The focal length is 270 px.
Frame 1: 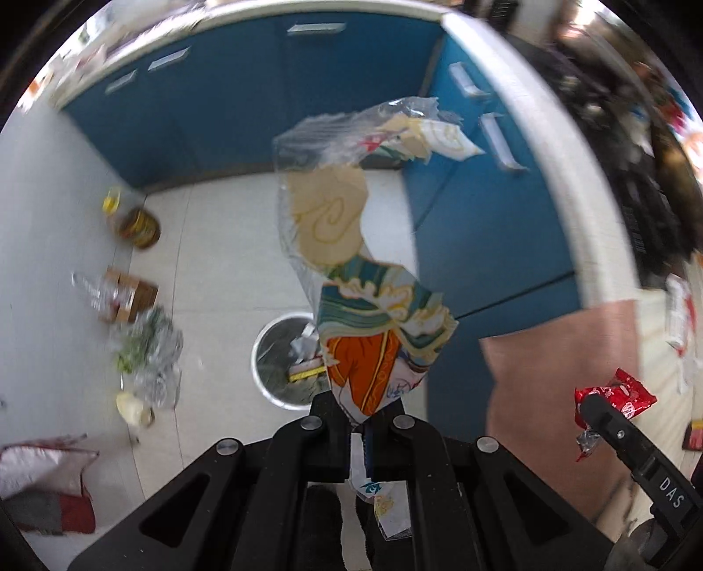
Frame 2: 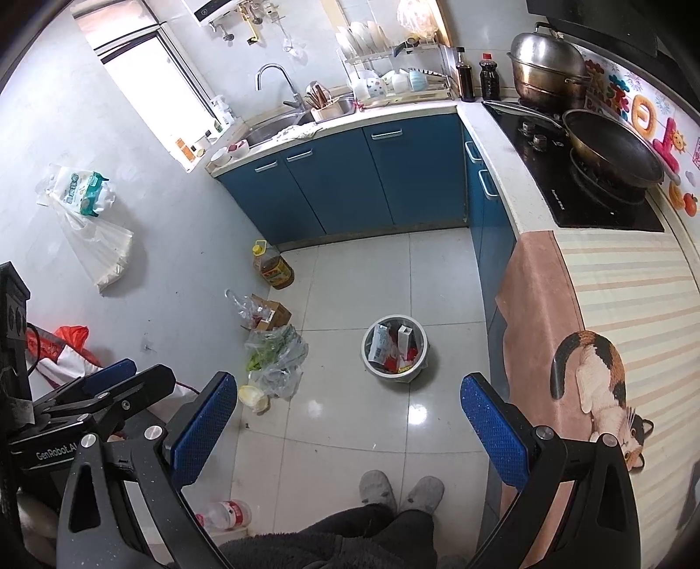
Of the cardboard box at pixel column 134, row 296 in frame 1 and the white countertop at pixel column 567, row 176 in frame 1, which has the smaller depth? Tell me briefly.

That's the white countertop.

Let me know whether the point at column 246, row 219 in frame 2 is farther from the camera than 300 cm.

no

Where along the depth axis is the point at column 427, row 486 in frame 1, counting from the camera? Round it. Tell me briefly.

The point at column 427, row 486 in frame 1 sits about 5 cm away.

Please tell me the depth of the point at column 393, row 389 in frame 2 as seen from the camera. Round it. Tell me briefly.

The depth is 115 cm.

